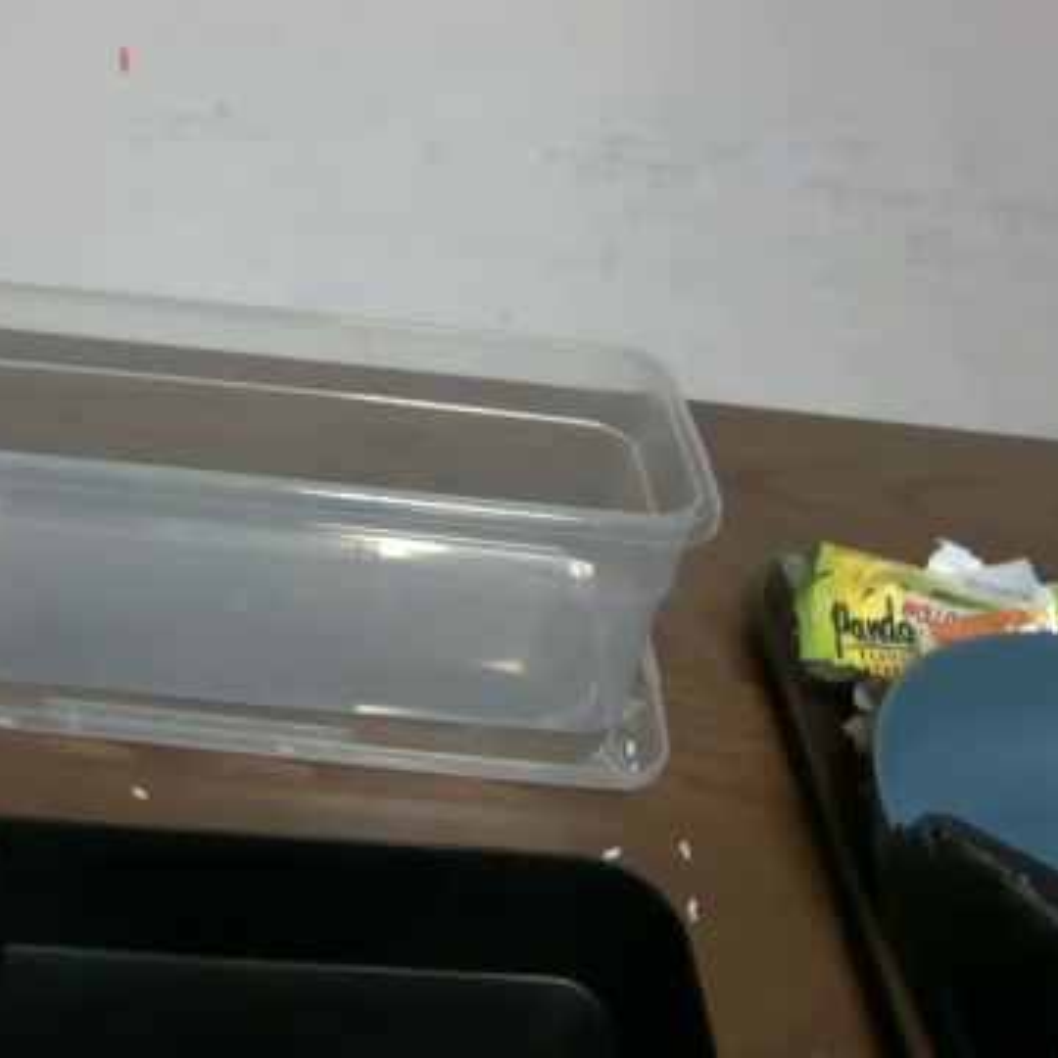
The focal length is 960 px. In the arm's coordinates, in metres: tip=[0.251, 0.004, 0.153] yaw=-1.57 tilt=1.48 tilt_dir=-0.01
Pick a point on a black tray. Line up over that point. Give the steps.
Black tray: pixel (195, 941)
Where the gripper would land: below the image
Error right in the image ≈ -0.048 m
Error up in the image ≈ 0.097 m
Image right, in the arm's axes = (cos(yaw), sin(yaw)) = (cos(-1.57), sin(-1.57)) = (0.001, -1.000)
Image up, in the arm's axes = (-sin(yaw), cos(yaw)) = (1.000, 0.001)
Move = error right * image right + error up * image up = -0.048 * (0.001, -1.000) + 0.097 * (1.000, 0.001) = (0.097, 0.048) m
Goal = tip + move = (0.251, 0.004) + (0.097, 0.048) = (0.348, 0.052) m
Length of the move = sqrt(0.097^2 + 0.048^2) = 0.108 m
Lined up before moving (within 0.02 m)? 0.108 >= 0.02, so no
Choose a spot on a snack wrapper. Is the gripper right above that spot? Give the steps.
Snack wrapper: pixel (883, 612)
Where the gripper would land: below the image
Error right in the image ≈ 0.176 m
Error up in the image ≈ 0.219 m
Image right, in the arm's axes = (cos(yaw), sin(yaw)) = (cos(-1.57), sin(-1.57)) = (0.001, -1.000)
Image up, in the arm's axes = (-sin(yaw), cos(yaw)) = (1.000, 0.001)
Move = error right * image right + error up * image up = 0.176 * (0.001, -1.000) + 0.219 * (1.000, 0.001) = (0.219, -0.176) m
Goal = tip + move = (0.251, 0.004) + (0.219, -0.176) = (0.470, -0.172) m
Length of the move = sqrt(0.219^2 + (-0.176)^2) = 0.281 m
Lined up (within 0.02 m)? 0.281 >= 0.02, so no
